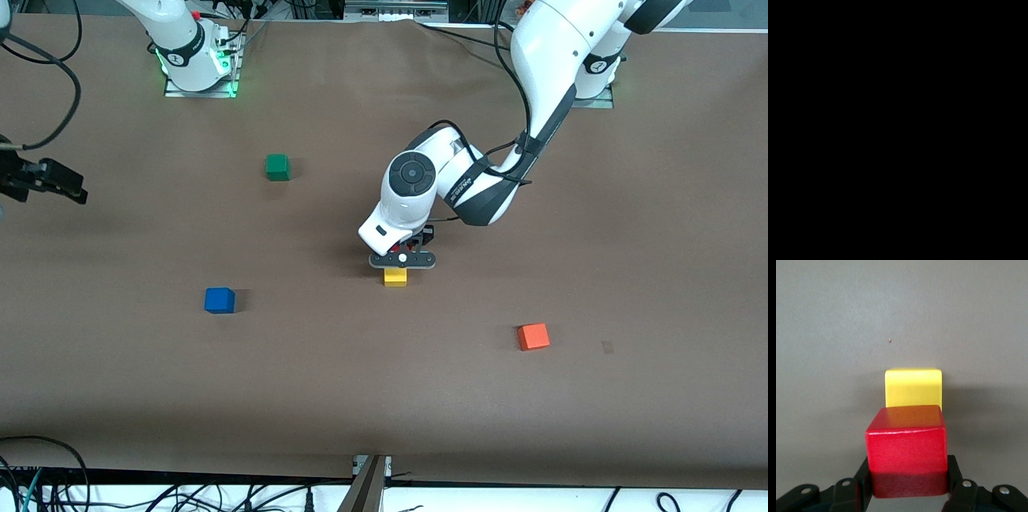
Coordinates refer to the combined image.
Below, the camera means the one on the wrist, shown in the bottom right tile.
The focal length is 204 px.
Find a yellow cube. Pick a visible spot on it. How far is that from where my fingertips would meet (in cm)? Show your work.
Where the fingertips would meet: pixel (911, 465), depth ≈ 16.4 cm
Yellow cube: pixel (912, 387), depth ≈ 18.3 cm
Forward = object depth - fingertip depth = 18.3 - 16.4 = 1.9 cm
Right of the fingertips ≈ 0.0 cm
Down from the fingertips ≈ -6.3 cm
Distance = √(forward² + right² + down²) = √(1.9² + 0.0² + (-6.3)²) = 6.6 cm
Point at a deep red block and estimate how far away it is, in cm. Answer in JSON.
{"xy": [906, 443], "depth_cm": 12.6}
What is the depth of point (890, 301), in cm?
20.5
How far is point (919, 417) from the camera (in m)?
0.15
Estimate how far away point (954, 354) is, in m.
0.22
